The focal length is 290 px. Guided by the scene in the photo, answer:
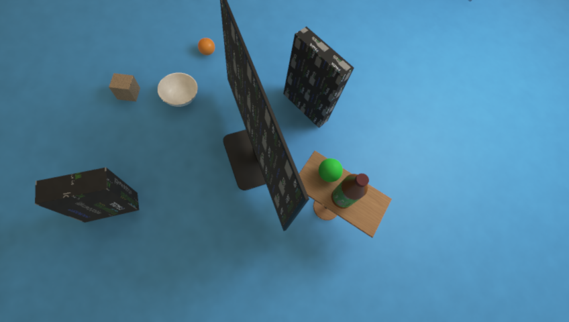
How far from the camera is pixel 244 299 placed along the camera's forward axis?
2.801 ft

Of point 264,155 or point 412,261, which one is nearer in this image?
point 264,155

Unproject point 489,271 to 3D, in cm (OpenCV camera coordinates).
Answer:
(68.9, 37.1, 97.4)

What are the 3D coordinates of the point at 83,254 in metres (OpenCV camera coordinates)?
(-0.589, 0.274, 0.849)

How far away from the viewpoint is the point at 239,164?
3.297 ft

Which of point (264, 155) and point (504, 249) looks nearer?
point (264, 155)

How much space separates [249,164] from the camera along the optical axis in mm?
1008

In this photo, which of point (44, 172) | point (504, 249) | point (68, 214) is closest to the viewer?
point (68, 214)

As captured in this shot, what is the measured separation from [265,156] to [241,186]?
0.750 ft

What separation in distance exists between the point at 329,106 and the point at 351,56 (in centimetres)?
41.9

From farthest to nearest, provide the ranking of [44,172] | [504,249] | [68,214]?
[504,249], [44,172], [68,214]

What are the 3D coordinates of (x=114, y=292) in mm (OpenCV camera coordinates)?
(-483, 372, 822)

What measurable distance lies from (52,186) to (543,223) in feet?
5.135

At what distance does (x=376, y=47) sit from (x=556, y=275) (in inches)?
42.87

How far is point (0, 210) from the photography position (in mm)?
868

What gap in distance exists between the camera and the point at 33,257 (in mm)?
831

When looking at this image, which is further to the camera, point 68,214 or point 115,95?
point 115,95

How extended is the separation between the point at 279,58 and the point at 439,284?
1.021 m

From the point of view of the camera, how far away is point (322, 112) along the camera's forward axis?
1024 millimetres

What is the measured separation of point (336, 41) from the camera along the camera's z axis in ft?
4.241

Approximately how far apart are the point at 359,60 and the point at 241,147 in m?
0.663

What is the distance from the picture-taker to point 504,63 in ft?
4.484

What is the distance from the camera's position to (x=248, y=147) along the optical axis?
1.033 meters
